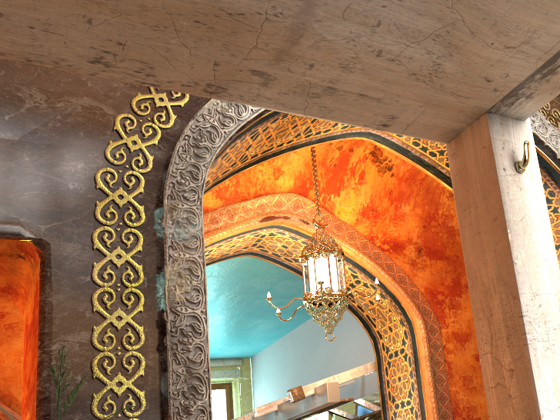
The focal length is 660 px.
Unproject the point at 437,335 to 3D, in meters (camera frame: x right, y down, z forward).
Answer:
(1.99, 1.60, 8.18)

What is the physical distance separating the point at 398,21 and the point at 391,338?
23.8 feet

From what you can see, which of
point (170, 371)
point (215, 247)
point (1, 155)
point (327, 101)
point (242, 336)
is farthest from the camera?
point (242, 336)

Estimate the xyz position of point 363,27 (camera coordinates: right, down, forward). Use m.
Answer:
(0.22, -0.50, 1.88)

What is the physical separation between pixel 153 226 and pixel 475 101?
89.3 inches

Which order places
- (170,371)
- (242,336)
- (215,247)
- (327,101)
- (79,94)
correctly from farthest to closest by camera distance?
1. (242,336)
2. (215,247)
3. (79,94)
4. (170,371)
5. (327,101)

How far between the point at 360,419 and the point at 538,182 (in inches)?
326

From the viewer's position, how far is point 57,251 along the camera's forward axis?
3.74 m

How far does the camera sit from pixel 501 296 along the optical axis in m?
2.07

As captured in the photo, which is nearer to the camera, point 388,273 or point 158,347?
point 158,347

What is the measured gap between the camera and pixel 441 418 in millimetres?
7715

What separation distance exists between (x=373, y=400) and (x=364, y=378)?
0.53m

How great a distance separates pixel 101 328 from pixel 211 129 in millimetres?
1349

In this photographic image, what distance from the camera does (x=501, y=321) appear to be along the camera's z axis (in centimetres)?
206

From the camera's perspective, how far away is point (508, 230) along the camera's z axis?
2.09 m

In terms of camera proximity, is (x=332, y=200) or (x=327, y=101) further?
(x=332, y=200)

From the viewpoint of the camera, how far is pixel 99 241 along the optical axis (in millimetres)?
3835

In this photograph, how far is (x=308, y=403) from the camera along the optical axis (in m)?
8.78

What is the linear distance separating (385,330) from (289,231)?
77.0 inches

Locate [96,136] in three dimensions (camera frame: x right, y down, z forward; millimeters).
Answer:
(-987, -389, 4083)

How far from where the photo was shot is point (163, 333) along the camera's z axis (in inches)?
147

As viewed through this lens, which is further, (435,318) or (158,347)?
(435,318)

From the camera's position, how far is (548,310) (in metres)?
2.01
